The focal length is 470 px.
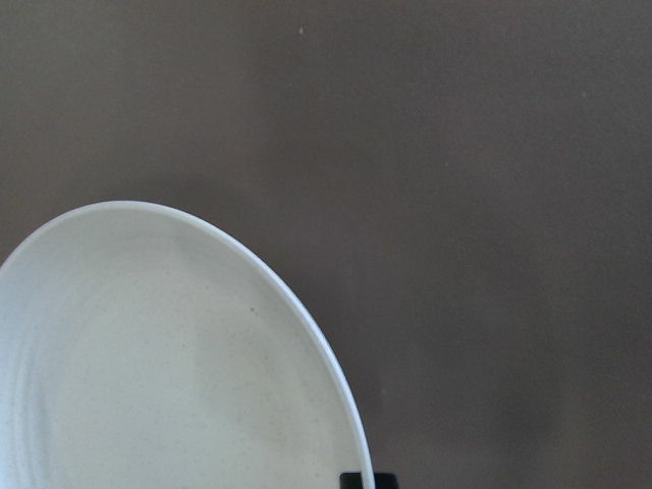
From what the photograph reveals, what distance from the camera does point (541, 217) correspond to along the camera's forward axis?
16.1cm

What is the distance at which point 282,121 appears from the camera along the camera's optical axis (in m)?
0.20

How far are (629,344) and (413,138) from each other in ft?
0.33

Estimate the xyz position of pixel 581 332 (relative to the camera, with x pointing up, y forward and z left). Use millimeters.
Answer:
(-30, 157, -85)

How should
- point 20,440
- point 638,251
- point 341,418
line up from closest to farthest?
point 638,251, point 341,418, point 20,440

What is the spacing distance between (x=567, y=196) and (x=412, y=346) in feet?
0.25

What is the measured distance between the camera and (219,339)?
7.57 inches

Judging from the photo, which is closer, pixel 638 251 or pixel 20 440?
pixel 638 251

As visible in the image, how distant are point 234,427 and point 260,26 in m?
0.17

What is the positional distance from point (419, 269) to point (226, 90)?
0.11m

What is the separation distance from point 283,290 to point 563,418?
0.11 meters

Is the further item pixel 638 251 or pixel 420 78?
pixel 420 78

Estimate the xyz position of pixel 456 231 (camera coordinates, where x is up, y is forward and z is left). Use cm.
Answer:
(0.4, 17.2, -4.7)

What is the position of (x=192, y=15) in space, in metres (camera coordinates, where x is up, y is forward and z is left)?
(0.103, 0.214, 0.061)

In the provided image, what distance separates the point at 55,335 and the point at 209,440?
9.4 cm

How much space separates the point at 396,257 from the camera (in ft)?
0.59

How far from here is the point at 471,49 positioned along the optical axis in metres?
0.17

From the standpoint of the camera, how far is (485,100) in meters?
0.17

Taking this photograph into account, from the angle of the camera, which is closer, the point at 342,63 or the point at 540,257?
the point at 540,257

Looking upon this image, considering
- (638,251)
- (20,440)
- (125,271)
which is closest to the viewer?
(638,251)

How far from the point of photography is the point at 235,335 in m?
0.19

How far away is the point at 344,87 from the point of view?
0.19 meters

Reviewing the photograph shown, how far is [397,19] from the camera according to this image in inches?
7.02
